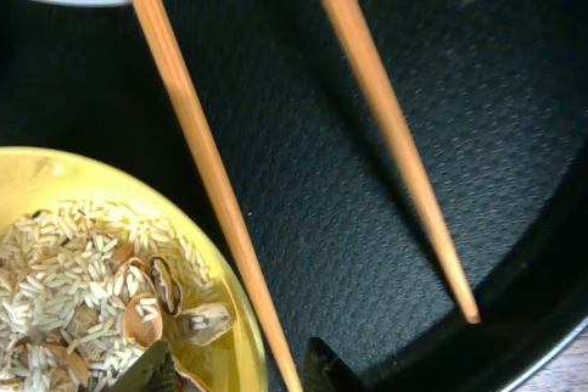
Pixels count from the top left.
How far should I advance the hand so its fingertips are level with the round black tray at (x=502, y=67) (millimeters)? 71 millimeters
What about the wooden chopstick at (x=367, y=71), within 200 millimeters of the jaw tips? Yes
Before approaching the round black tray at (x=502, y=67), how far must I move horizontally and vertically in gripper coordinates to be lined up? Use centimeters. Right by 8.8 centimeters, up by 6.0 centimeters
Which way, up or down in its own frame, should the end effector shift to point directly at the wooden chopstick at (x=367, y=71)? Up
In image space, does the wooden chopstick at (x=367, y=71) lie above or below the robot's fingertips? Above
